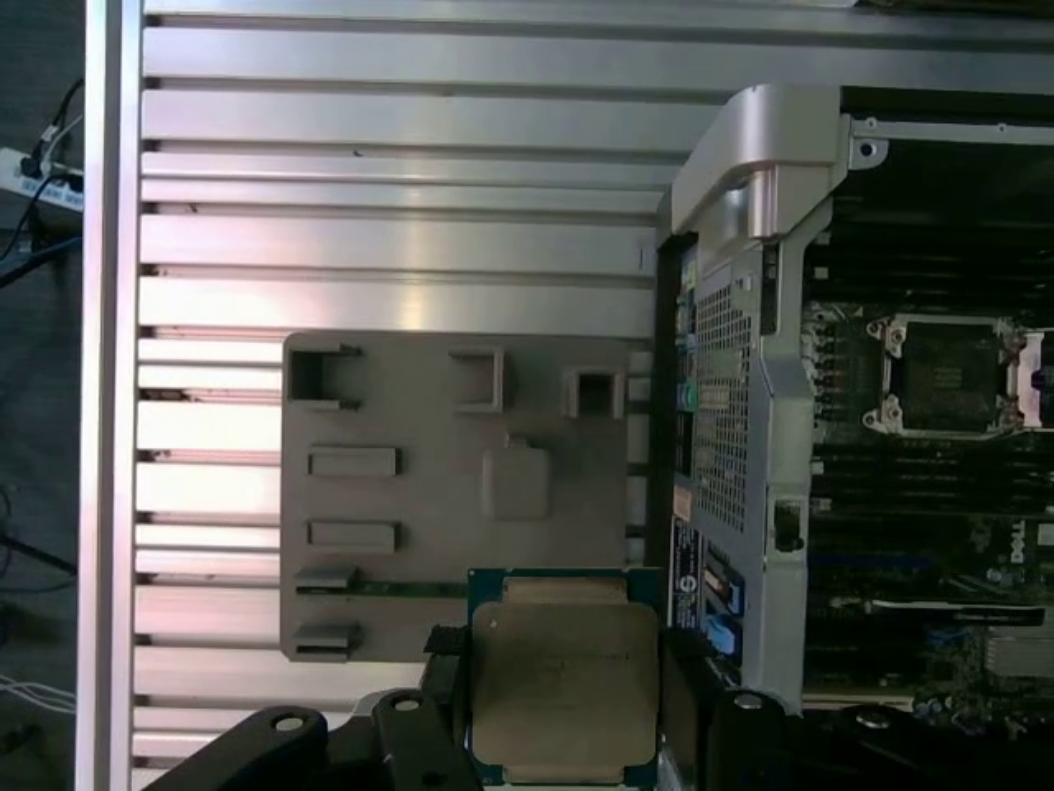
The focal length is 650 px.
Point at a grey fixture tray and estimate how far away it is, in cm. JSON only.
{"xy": [461, 493], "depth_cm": 40.8}
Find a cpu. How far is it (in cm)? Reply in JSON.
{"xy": [560, 694], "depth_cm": 14.3}
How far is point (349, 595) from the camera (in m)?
0.395
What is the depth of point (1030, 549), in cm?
40.1
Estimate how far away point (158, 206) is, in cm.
41.7
